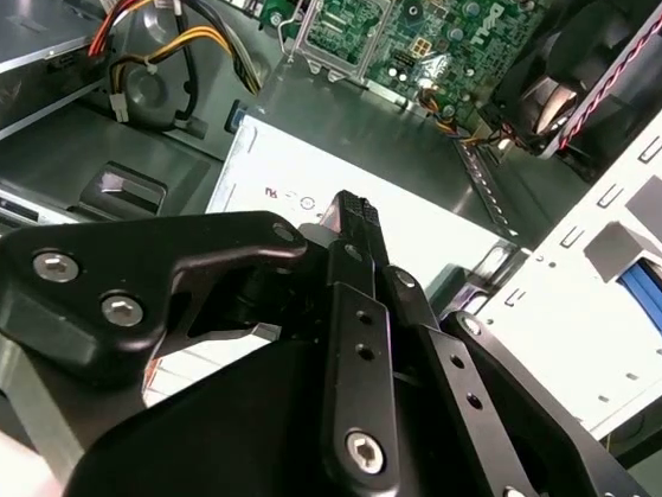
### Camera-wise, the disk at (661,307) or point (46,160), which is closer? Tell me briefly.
Of the disk at (661,307) and point (46,160), the lower depth value goes to point (46,160).

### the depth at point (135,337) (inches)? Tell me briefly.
The depth of point (135,337) is 2.7 in.

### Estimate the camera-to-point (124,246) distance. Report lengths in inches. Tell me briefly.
The range from the camera to point (124,246) is 3.3 in.

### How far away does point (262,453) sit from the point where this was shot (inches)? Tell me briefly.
The distance from the camera to point (262,453) is 2.6 in.

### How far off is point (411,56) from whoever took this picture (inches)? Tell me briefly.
Point (411,56) has a depth from the camera of 12.0 in.

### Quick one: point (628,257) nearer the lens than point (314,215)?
No

